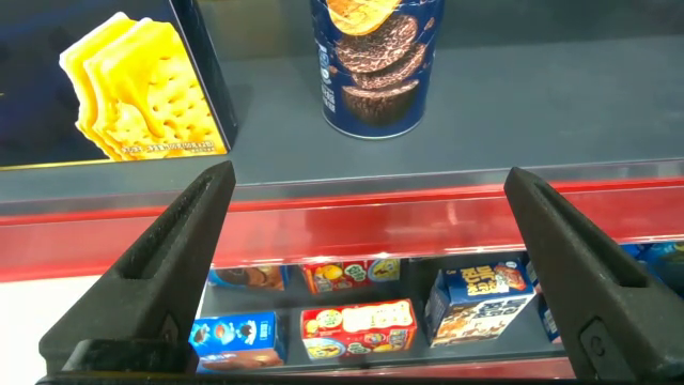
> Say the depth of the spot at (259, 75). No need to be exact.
25 cm
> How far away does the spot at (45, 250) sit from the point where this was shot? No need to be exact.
20 cm
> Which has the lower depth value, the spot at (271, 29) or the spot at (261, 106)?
the spot at (261, 106)
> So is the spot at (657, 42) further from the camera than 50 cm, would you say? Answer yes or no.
no
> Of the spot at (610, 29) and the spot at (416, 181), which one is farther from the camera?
the spot at (610, 29)
